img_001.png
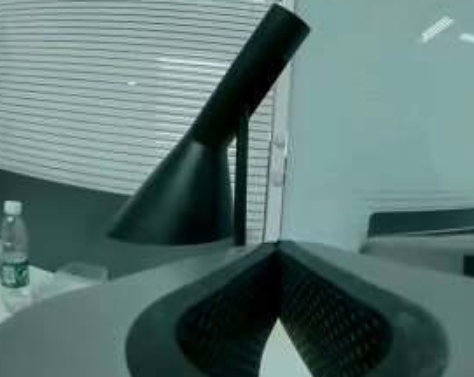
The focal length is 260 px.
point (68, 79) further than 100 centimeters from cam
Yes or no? no
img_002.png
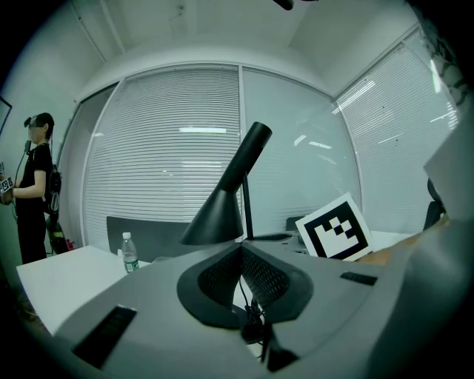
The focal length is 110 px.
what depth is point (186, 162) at 59.0 centimeters
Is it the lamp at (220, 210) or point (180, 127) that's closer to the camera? the lamp at (220, 210)
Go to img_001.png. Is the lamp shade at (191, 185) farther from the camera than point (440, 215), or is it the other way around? point (440, 215)
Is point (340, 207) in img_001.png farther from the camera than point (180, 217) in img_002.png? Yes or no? yes
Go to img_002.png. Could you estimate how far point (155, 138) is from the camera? 56.6 centimeters
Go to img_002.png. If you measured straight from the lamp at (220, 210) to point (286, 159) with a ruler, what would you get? 65.1 centimeters
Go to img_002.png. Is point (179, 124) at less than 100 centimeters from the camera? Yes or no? yes
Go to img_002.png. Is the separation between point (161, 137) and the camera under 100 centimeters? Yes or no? yes
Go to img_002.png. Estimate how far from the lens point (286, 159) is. 69.2 centimeters
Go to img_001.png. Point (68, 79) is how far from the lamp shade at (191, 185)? 63.6 centimeters
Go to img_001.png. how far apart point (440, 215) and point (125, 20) 101.6 centimeters
